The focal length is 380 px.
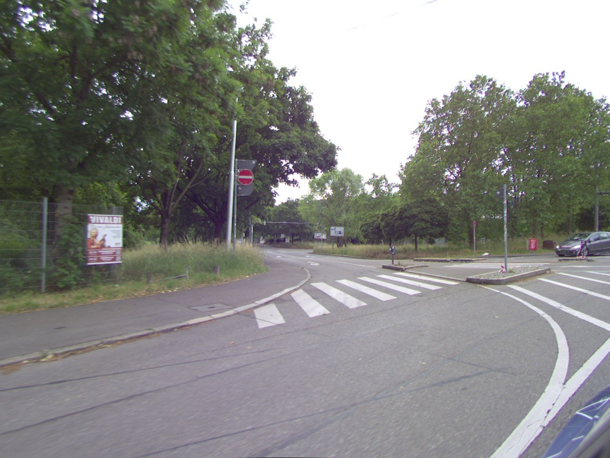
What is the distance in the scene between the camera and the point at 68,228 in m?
8.30

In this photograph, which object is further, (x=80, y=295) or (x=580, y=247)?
(x=580, y=247)

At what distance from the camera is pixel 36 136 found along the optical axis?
7757 millimetres

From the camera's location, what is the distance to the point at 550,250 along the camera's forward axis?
1182 inches

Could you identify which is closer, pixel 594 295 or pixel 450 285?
pixel 594 295

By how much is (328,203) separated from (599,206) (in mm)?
42374

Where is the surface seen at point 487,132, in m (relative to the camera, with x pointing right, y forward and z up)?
(15.97, 34.00, 8.16)

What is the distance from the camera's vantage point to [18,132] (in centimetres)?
727

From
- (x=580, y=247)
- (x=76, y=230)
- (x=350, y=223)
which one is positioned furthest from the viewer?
(x=350, y=223)

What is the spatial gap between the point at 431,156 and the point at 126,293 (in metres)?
31.6

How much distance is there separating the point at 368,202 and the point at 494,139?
2331 centimetres

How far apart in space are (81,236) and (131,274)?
219 cm

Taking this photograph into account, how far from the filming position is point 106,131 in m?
8.80

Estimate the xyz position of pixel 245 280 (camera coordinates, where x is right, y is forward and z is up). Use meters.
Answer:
(-1.81, 11.43, -1.51)

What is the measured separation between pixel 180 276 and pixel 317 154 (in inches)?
516

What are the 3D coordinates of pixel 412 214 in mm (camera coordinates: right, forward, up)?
(9548, 34249, 1267)

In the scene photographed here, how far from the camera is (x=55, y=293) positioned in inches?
325

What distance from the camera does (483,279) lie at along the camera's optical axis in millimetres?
11554

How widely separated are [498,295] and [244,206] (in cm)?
1841

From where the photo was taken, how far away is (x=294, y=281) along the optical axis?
39.8ft

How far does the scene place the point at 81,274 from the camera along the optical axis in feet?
30.2

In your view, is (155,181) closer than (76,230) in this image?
No

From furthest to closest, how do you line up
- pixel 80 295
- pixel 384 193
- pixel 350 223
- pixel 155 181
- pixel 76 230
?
pixel 350 223
pixel 384 193
pixel 155 181
pixel 76 230
pixel 80 295
